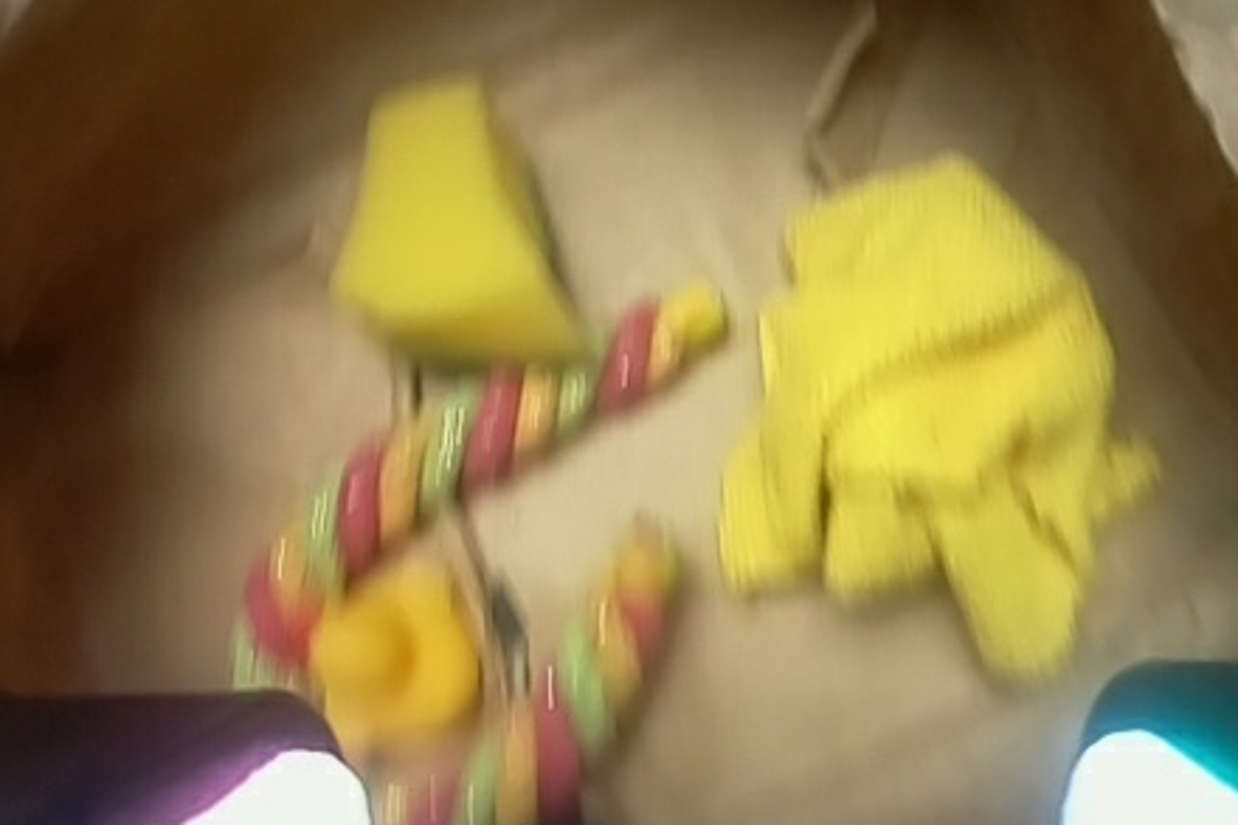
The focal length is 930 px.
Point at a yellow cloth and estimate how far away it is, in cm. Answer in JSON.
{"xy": [929, 440], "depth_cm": 15.7}
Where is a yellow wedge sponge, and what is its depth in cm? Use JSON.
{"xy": [445, 252], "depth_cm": 17.5}
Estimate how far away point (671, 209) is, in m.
0.21
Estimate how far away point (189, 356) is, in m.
0.21
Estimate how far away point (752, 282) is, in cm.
20.4
